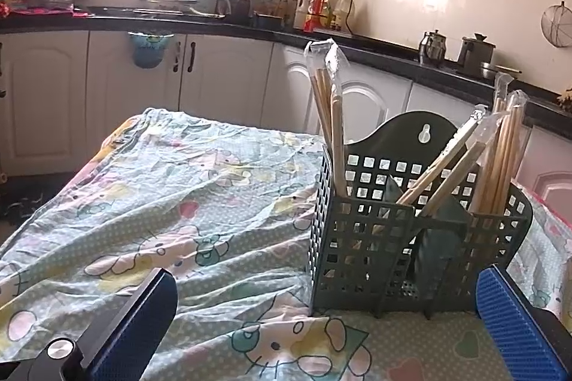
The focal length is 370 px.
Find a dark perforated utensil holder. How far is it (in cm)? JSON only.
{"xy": [367, 242], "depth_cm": 26.8}
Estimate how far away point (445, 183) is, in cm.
24.5
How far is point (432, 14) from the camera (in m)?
1.549
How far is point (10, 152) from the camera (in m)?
1.083
